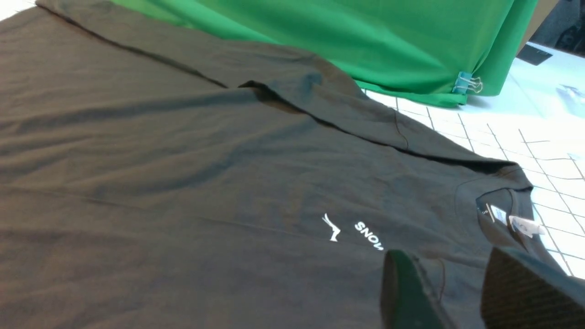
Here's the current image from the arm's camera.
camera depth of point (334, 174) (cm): 42.0
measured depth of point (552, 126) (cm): 68.9
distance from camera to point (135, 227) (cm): 30.0
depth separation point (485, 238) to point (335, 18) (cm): 21.7
